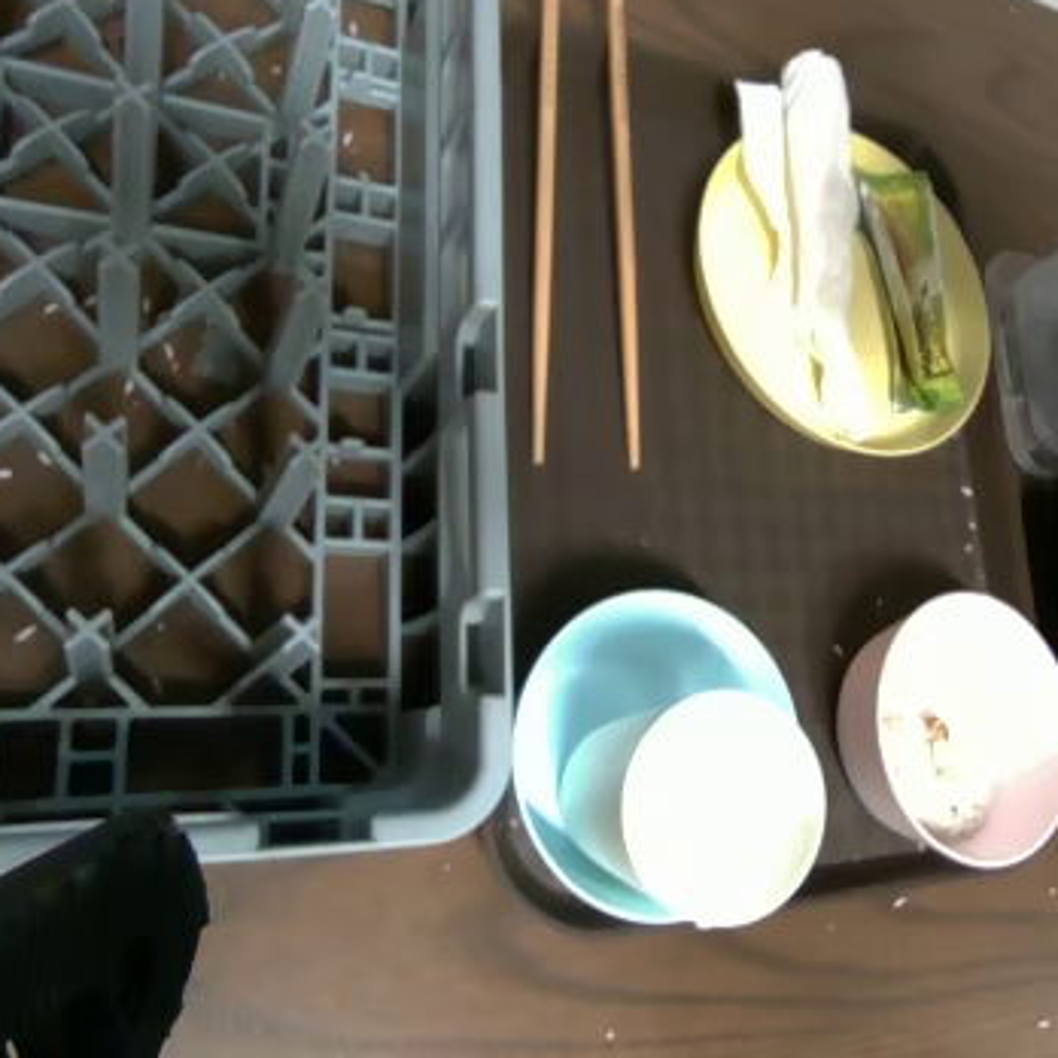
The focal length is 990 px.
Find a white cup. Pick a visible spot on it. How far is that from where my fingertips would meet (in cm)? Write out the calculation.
Where the fingertips would meet: at (642, 862), depth ≈ 9.5 cm
White cup: at (694, 788), depth ≈ 32.2 cm
Forward = object depth - fingertip depth = 32.2 - 9.5 = 22.7 cm
Right of the fingertips ≈ 1.5 cm
Down from the fingertips ≈ 5.6 cm
Straight-line distance = √(forward² + right² + down²) = √(22.7² + 1.5² + 5.6²) = 23.4 cm
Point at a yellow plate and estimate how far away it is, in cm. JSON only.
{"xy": [737, 241], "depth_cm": 49.5}
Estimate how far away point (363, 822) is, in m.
0.270
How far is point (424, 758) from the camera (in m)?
0.324
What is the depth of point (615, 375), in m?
0.448
